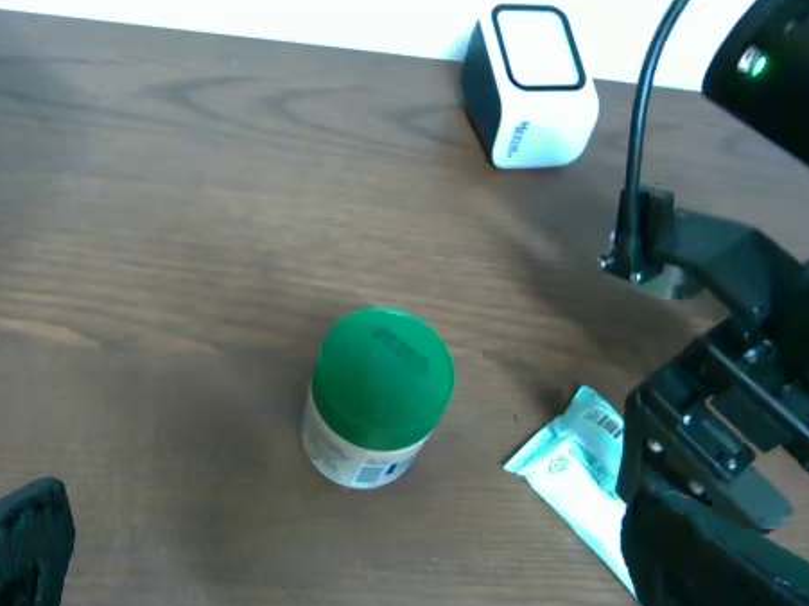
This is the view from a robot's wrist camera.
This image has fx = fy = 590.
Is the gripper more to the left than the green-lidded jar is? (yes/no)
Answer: yes
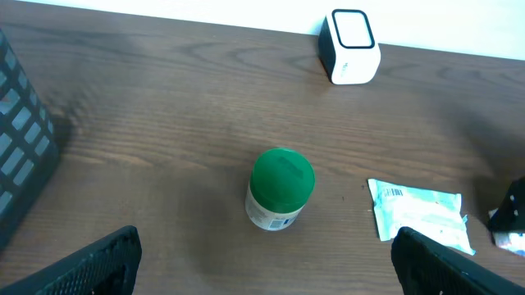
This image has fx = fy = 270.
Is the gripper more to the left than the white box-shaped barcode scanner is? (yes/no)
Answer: yes
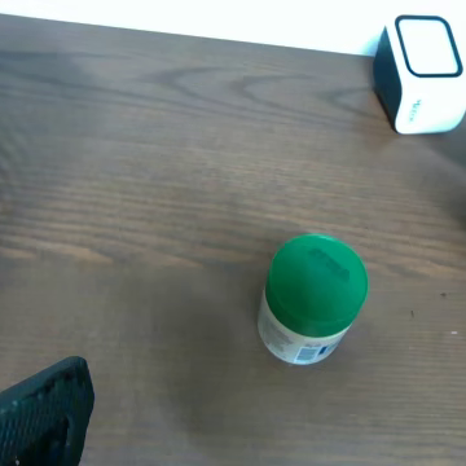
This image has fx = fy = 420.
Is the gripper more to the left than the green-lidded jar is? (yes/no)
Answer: yes
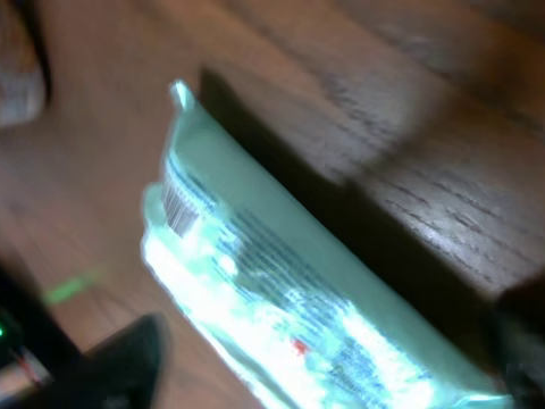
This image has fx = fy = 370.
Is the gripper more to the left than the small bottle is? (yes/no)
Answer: no
